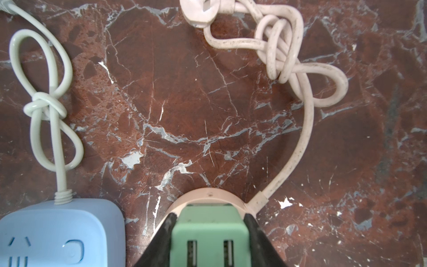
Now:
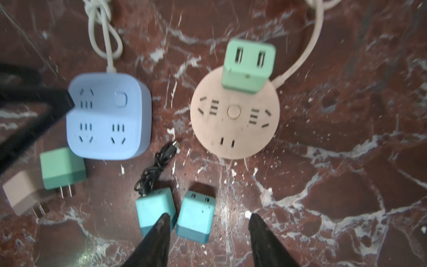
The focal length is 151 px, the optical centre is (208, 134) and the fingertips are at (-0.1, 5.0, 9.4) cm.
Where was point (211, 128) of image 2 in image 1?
out of view
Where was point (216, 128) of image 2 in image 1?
out of view
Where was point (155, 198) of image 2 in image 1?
out of view
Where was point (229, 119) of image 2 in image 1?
out of view
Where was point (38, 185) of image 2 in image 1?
out of view
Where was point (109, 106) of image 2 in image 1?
[55, 262]
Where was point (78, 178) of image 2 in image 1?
out of view
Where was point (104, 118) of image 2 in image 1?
out of view
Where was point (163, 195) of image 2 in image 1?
out of view
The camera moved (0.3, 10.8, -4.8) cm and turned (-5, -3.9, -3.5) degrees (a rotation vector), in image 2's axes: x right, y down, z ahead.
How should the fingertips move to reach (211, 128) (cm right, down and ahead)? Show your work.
In image 1: out of view, so can't triangulate
Depth by eye ≈ 17.2 cm
Right of the camera = (x − centre x) × depth / focal length = (211 − 208) × 17.2 / 151 = 0.3 cm
Down from the camera = (y − centre y) × depth / focal length = (128 − 134) × 17.2 / 151 = -0.7 cm
From the fingertips = (right, down, depth) − fingertips = (0.3, -0.7, 17.2) − (-0.1, 5.0, 9.4) = (0.4, -5.7, 7.8) cm
Would closing now pinch that exact spot? no
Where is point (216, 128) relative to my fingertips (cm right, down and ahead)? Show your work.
In image 1: out of view, so can't triangulate
Depth by eye ≈ 17.2 cm
Right of the camera = (x − centre x) × depth / focal length = (216 − 208) × 17.2 / 151 = 0.9 cm
Down from the camera = (y − centre y) × depth / focal length = (128 − 134) × 17.2 / 151 = -0.7 cm
From the fingertips = (right, down, depth) − fingertips = (0.9, -0.7, 17.2) − (-0.1, 5.0, 9.4) = (1.0, -5.7, 7.8) cm
Would closing now pinch that exact spot? no
